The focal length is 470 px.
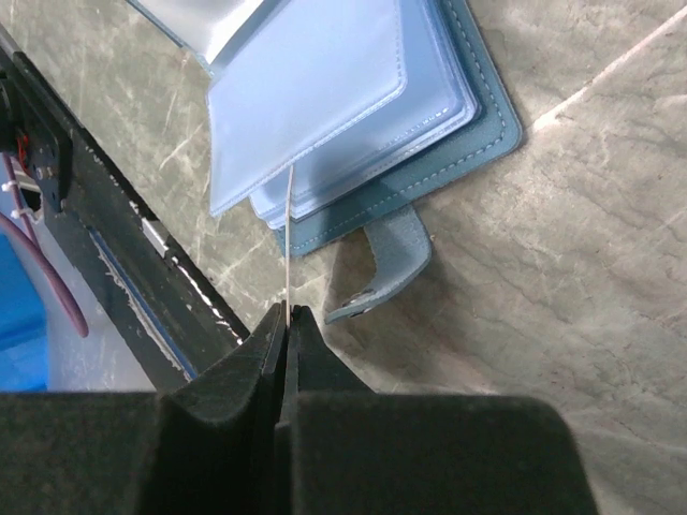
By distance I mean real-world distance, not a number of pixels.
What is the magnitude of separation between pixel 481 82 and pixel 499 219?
0.037 meters

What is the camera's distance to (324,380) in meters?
0.085

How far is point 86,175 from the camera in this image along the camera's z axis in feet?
1.048

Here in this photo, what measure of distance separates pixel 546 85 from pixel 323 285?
106 millimetres

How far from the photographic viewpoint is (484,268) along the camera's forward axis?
0.460ft

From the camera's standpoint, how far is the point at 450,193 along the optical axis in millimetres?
141

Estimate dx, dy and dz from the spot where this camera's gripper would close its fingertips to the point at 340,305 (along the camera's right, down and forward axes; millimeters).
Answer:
(16, 1, 36)

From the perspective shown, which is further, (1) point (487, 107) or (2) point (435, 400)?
(1) point (487, 107)

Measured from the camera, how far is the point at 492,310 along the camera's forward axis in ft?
0.467

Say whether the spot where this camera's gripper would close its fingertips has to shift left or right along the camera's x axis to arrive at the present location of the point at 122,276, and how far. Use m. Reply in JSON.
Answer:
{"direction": "left", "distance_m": 0.139}

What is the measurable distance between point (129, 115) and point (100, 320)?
0.192m

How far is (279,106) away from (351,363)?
10.3 cm

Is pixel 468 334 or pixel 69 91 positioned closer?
pixel 468 334

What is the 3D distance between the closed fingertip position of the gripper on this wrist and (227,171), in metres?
0.057

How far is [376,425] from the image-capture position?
3.2 cm

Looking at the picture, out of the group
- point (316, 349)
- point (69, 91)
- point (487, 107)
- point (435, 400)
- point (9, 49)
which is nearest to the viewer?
point (435, 400)

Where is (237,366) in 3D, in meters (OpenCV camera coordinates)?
(-0.021, 0.021, 0.090)

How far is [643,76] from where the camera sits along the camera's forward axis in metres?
0.104

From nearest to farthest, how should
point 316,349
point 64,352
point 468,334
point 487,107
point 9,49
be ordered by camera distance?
point 316,349
point 487,107
point 468,334
point 9,49
point 64,352

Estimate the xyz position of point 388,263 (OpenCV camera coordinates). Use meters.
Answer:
(0.014, 0.002, 0.153)

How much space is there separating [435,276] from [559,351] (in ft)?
0.135

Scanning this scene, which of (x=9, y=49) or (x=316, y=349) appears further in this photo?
(x=9, y=49)

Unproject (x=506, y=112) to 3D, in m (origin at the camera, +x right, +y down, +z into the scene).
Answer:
(0.041, -0.037, 0.121)

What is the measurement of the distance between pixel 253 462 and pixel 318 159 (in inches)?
4.29

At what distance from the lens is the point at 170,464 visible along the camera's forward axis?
0.035 meters

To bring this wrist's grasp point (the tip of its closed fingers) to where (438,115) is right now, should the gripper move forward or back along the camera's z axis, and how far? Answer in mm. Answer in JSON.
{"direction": "back", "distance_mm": 29}

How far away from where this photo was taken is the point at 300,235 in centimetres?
17.9
